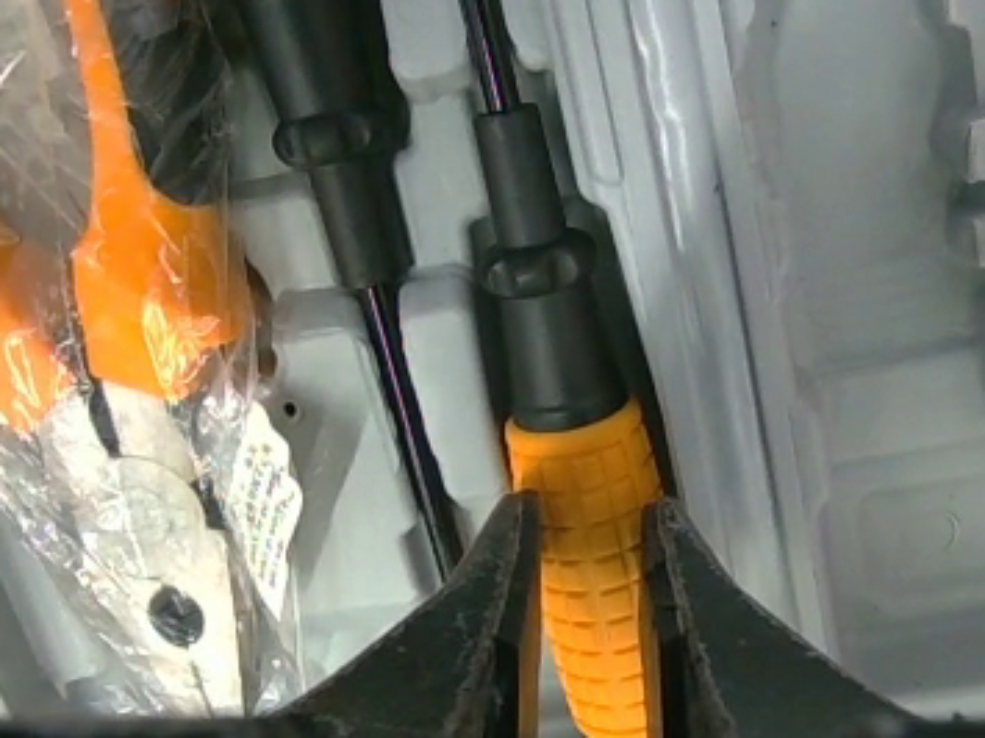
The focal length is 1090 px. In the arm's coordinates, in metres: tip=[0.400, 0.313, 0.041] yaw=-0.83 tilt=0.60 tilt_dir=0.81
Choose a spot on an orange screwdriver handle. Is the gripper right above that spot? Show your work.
Orange screwdriver handle: at (595, 478)
Where the gripper would land: (591, 514)
Gap right in the image ~ 0.000 m
Gap up in the image ~ 0.006 m
Image right, in the arm's axes = (cos(yaw), sin(yaw)) = (cos(-0.83), sin(-0.83)) = (0.675, -0.738)
Image up, in the arm's axes = (-sin(yaw), cos(yaw)) = (0.738, 0.675)
Move = gap right * image right + gap up * image up = 0.000 * (0.675, -0.738) + 0.006 * (0.738, 0.675) = (0.004, 0.004) m
Goal = tip + move = (0.400, 0.313) + (0.004, 0.004) = (0.404, 0.317) m
Distance to move = sqrt(0.004**2 + 0.004**2) = 0.006 m
Lined up (within 0.02 m)? 0.006 < 0.02, so yes
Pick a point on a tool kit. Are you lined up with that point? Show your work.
Tool kit: at (922, 151)
Where the gripper would land: (591, 514)
Gap right in the image ~ 0.045 m
Gap up in the image ~ 0.049 m
Image right, in the arm's axes = (cos(yaw), sin(yaw)) = (cos(-0.83), sin(-0.83)) = (0.675, -0.738)
Image up, in the arm's axes = (-sin(yaw), cos(yaw)) = (0.738, 0.675)
Move = gap right * image right + gap up * image up = 0.045 * (0.675, -0.738) + 0.049 * (0.738, 0.675) = (0.067, 0.000) m
Goal = tip + move = (0.400, 0.313) + (0.067, 0.000) = (0.467, 0.313) m
Distance to move = sqrt(0.067**2 + 0.000**2) = 0.067 m
Lined up (within 0.02 m)? 0.067 >= 0.02, so no
